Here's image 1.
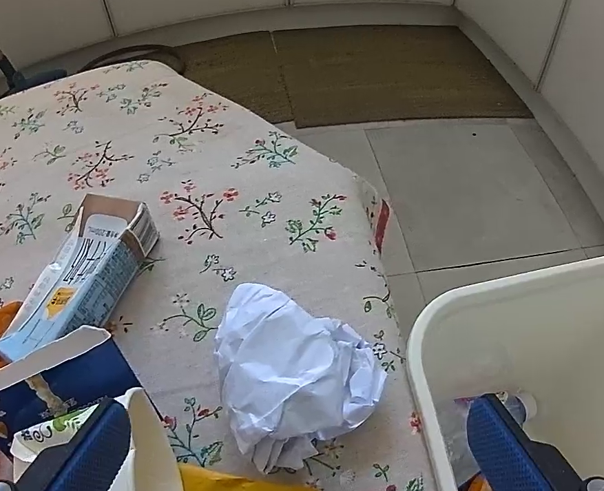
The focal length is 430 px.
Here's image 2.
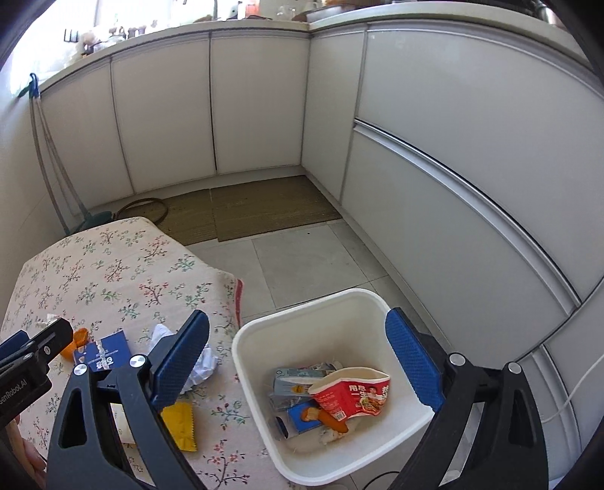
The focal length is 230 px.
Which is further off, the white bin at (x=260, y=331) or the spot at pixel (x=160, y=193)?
The spot at pixel (x=160, y=193)

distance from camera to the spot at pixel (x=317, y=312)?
~12.7 in

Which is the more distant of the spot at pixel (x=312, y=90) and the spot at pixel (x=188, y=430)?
The spot at pixel (x=312, y=90)

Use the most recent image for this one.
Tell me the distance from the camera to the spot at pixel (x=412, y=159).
~17.9 in

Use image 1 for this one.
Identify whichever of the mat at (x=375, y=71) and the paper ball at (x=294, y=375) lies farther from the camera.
The mat

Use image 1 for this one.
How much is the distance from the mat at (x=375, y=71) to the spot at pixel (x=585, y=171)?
~18.1 in

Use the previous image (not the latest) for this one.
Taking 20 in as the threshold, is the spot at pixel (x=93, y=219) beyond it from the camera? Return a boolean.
False

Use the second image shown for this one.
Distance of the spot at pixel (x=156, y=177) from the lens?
~33.6 in

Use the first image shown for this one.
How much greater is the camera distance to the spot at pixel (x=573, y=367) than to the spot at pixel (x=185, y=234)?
~2.4 in

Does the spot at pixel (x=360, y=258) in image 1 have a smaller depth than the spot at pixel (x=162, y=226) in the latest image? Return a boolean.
True

